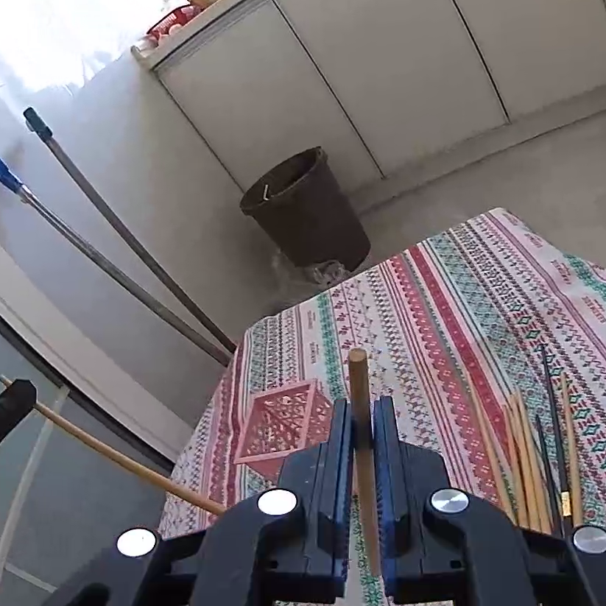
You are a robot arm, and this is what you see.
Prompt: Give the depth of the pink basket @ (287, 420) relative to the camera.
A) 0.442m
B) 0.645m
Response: A)

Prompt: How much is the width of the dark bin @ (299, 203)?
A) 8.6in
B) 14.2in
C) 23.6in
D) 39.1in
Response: A)

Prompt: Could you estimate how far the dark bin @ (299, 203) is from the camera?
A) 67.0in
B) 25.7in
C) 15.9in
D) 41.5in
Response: D)

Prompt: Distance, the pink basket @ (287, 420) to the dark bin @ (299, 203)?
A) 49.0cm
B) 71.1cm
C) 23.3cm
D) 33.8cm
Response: B)

